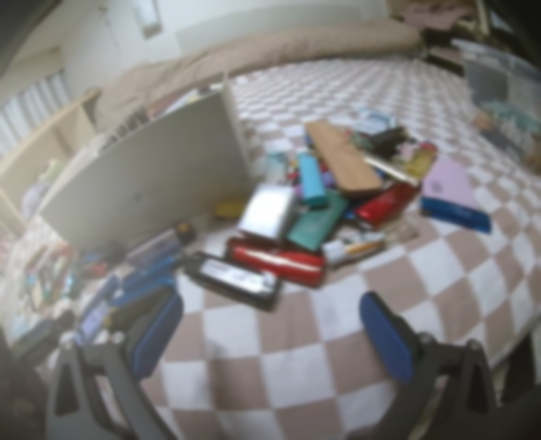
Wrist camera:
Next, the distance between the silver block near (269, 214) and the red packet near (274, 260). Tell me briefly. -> approx 36 mm
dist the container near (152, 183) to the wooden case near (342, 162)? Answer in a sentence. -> They're about 186 mm apart.
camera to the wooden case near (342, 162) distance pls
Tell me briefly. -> Roughly 186 mm from the viewpoint.
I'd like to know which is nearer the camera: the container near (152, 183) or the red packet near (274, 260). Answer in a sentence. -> The red packet is closest.
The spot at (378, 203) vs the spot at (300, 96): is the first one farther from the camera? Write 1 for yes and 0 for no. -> 0
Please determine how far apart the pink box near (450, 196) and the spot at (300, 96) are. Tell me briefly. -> Just about 402 mm.
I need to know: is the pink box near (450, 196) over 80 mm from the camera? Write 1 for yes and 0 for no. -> 1
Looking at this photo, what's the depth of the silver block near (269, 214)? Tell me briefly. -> About 157 mm from the camera.
